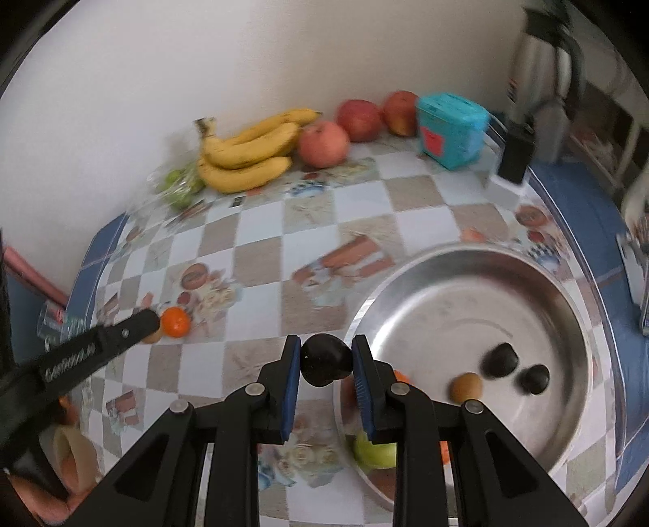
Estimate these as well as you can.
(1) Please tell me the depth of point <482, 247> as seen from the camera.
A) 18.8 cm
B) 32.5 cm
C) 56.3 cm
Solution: A)
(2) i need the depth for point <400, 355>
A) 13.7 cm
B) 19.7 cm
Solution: B)
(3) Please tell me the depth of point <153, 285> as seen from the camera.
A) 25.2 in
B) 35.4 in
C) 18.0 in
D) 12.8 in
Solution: D)
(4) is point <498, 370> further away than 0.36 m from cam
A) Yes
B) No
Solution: B)
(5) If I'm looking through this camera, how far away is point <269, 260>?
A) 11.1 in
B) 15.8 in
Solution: A)
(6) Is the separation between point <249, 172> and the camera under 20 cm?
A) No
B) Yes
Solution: A)
